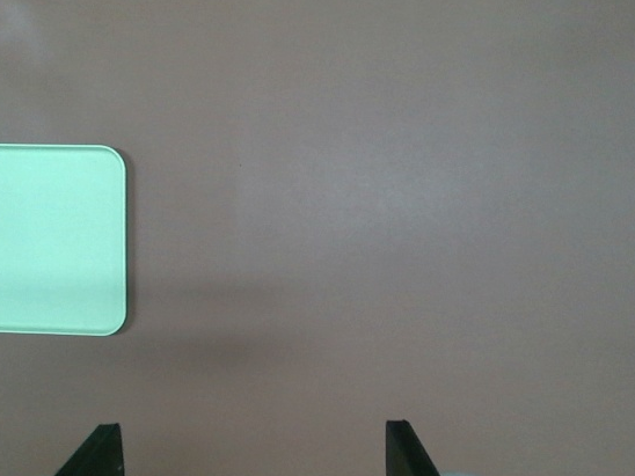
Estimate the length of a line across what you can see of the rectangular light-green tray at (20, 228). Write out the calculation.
Real size ≈ 26.5 cm
Opposite edges: (17, 331), (19, 145)
Size in pixels = √((19 - 17)² + (331 - 145)²) = 186 px
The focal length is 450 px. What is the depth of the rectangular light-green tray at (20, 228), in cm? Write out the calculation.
Distance from the camera = focal length × real size / size in pixels = 450 × 26.5 / 186 = 64.1 cm
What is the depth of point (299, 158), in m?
0.612
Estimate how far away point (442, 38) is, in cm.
59.2
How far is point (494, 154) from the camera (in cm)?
60.1
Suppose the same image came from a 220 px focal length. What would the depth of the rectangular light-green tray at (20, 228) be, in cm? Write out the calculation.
Distance from the camera = focal length × real size / size in pixels = 220 × 26.5 / 186 = 31.3 cm
